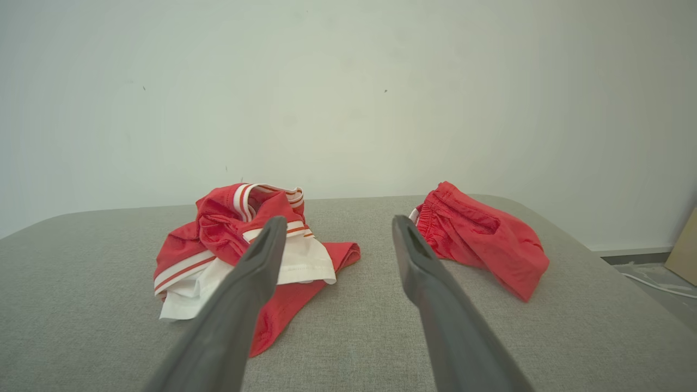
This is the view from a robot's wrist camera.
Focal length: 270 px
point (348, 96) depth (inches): 23.4
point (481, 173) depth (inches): 25.5
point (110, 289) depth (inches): 12.2
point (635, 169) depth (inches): 24.9
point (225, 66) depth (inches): 22.7
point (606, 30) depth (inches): 20.9
